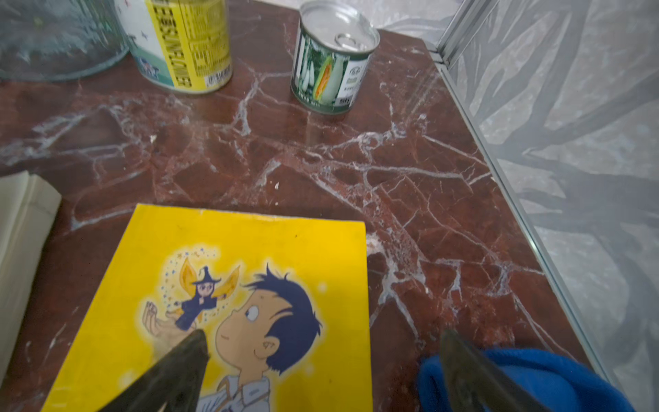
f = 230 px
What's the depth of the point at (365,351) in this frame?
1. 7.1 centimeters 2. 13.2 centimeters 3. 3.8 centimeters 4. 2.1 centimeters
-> 2.
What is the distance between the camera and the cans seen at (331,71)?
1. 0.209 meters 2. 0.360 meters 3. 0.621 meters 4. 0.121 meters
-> 1.
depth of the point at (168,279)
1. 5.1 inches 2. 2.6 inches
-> 1.
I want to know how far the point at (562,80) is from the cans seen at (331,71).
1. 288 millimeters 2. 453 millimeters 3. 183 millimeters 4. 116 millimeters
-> 1.
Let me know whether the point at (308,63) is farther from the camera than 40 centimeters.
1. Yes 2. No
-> 2.
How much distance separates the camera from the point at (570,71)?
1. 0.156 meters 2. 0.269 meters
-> 2.
